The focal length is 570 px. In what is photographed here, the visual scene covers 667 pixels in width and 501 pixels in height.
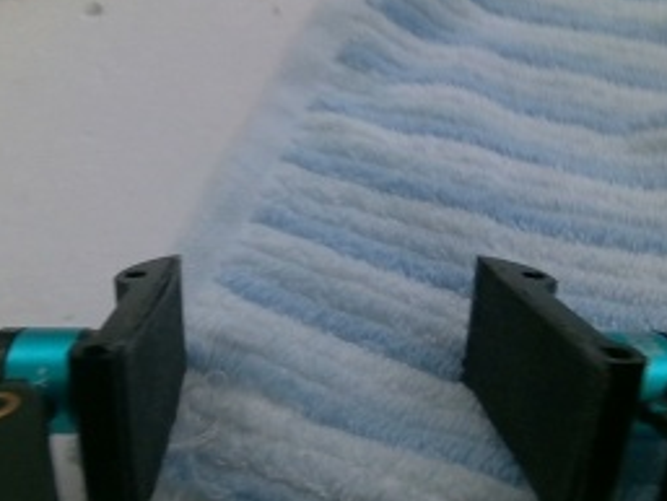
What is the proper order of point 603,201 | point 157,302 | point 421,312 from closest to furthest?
point 157,302 < point 421,312 < point 603,201

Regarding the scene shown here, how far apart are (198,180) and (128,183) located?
18 millimetres

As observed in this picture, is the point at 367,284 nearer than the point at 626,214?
Yes

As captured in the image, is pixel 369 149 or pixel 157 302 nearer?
pixel 157 302

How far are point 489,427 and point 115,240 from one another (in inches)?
3.50

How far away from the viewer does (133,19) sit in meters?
0.17

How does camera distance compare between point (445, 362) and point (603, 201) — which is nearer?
point (445, 362)

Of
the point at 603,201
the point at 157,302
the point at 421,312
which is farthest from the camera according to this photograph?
the point at 603,201

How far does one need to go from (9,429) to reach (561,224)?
0.10 m

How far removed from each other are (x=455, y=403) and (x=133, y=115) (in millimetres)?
112

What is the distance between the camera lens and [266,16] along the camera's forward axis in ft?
0.57

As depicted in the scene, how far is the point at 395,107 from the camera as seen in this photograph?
0.15 metres

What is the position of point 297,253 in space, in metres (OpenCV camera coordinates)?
(-0.007, 0.001, 0.109)

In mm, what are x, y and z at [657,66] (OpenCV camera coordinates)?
(85, -49, 161)

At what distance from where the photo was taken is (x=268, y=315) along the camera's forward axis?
9.9cm

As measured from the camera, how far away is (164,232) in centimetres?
12.9

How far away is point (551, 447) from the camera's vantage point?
0.08 metres

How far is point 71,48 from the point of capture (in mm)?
167

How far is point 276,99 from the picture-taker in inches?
6.04

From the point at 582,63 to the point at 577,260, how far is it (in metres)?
0.08

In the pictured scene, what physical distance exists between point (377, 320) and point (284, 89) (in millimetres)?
82

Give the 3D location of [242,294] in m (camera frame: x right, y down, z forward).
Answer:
(-0.017, 0.008, 0.102)

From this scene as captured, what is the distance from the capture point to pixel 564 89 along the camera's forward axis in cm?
15.6
